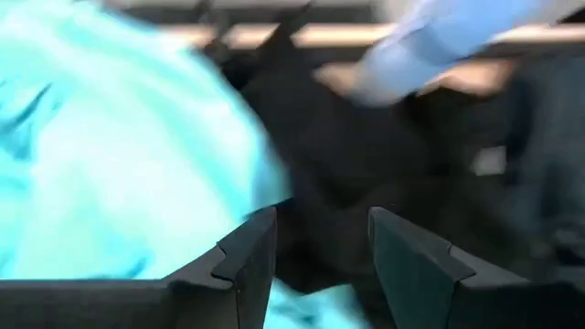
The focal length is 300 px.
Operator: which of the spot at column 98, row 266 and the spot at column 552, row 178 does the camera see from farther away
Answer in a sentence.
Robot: It's the spot at column 552, row 178.
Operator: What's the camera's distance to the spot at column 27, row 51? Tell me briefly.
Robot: Estimated at 0.239 m.
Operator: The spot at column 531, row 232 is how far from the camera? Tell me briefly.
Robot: Estimated at 0.287 m.
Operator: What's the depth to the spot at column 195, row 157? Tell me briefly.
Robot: Roughly 0.227 m.
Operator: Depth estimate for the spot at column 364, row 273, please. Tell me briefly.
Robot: About 0.238 m from the camera.
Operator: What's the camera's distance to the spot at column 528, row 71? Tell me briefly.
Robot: Approximately 0.352 m.
